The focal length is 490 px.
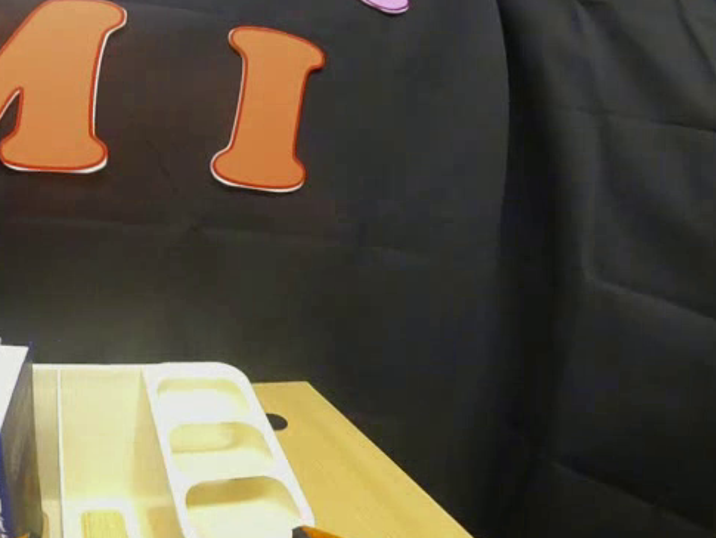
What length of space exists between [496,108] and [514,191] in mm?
222

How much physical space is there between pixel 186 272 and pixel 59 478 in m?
0.45

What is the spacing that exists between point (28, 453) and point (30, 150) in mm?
505

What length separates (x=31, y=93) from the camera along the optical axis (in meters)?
0.53

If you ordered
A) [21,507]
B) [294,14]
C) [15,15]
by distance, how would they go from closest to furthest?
[21,507] → [15,15] → [294,14]

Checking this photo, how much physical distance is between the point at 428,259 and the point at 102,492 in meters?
0.82

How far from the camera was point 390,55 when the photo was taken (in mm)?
872

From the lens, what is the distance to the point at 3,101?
19.93 inches

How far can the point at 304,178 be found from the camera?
32.42 inches

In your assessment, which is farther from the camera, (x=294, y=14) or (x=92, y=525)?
(x=294, y=14)

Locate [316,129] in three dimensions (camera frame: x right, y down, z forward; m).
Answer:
(-0.053, -0.279, 0.815)

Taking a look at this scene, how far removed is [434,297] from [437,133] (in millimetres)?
402

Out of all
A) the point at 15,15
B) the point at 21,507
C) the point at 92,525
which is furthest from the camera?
the point at 15,15

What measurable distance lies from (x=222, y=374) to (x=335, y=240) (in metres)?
0.50

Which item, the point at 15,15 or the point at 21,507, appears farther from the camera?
the point at 15,15

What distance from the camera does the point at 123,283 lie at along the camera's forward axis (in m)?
0.68

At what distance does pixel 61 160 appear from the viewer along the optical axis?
580 mm

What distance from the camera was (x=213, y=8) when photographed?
66.3 cm

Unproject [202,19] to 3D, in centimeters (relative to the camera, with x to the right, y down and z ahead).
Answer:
(-19.4, -47.6, 65.8)

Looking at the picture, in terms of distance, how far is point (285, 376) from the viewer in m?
0.91

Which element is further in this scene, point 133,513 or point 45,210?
point 45,210

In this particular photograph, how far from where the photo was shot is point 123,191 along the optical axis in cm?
65.1

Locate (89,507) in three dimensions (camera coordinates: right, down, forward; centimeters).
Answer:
(-27.2, 29.7, 39.0)
